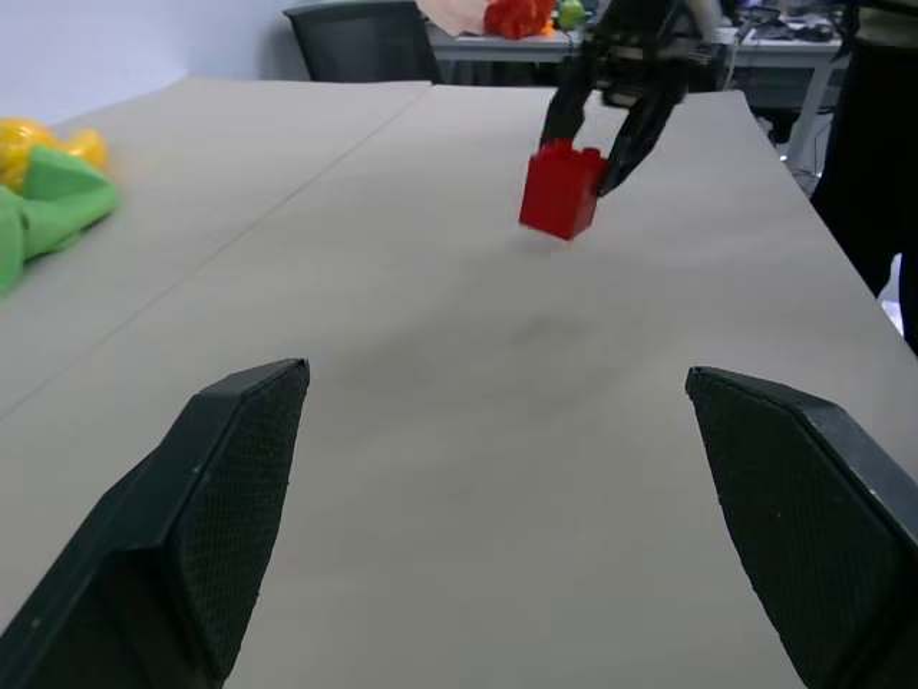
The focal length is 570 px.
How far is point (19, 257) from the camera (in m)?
0.356
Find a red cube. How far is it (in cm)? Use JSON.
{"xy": [562, 188], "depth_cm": 31.2}
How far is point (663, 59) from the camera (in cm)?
29.1
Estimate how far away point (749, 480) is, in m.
0.082
